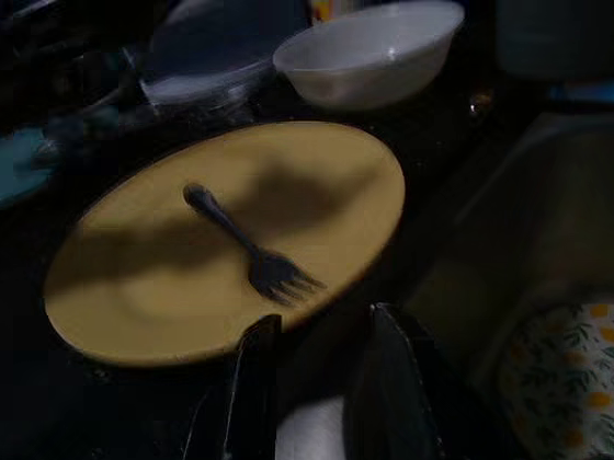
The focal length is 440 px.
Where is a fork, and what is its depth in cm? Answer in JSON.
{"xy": [277, 279], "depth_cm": 22.1}
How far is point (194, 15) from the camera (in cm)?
48.9
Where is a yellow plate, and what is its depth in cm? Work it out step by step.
Location: (148, 289)
Edge pixels: (47, 312), (401, 174)
Apparent size = sqrt((401 - 47)^2 + (312 - 174)^2) = 380 px
Physical size ≈ 21.0 cm
Depth = focal length * physical size / apparent size = 440 * 21.0 / 380 = 24.3 cm
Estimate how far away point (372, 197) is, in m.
0.246
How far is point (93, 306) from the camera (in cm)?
24.5
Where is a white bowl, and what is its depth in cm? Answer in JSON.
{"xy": [387, 37], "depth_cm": 40.8}
